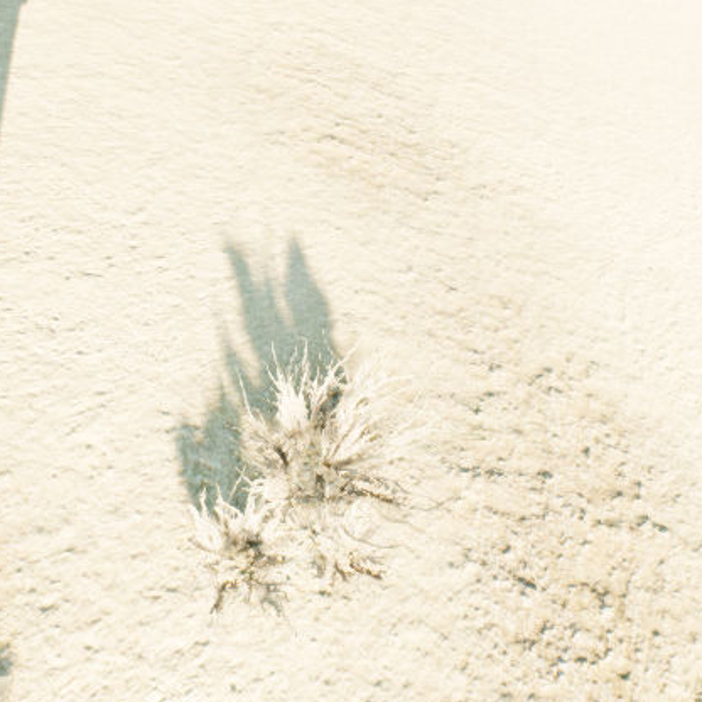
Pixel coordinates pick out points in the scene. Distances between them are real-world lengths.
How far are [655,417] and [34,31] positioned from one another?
10.5 meters

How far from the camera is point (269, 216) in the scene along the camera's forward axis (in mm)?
7093

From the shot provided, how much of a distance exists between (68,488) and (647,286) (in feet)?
30.7

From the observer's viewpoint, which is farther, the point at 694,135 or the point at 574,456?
the point at 694,135

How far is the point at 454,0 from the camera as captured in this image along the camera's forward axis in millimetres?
14505

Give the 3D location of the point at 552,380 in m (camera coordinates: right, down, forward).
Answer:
(2.56, 0.33, 7.58)

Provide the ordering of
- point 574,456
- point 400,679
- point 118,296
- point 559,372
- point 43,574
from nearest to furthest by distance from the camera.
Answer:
point 43,574, point 400,679, point 118,296, point 574,456, point 559,372

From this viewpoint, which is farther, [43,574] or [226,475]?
[226,475]

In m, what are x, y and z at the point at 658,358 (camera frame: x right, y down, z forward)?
(4.46, 0.04, 8.77)

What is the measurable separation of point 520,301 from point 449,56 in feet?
23.9

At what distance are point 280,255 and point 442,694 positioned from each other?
186 inches

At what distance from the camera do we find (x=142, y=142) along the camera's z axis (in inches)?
271

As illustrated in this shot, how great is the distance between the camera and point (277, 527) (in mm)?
5019

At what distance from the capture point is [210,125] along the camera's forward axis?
7.63 metres

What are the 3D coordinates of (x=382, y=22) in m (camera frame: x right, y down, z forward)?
(0.69, -7.61, 11.96)

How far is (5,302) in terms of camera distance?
495 cm

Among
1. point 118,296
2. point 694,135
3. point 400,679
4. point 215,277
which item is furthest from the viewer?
point 694,135

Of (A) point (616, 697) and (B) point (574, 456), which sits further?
(B) point (574, 456)

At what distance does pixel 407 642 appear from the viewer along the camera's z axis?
502 centimetres

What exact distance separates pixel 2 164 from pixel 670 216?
39.6ft

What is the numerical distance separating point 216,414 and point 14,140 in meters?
4.36

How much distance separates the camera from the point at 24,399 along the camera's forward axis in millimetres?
4592

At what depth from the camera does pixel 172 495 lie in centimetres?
475
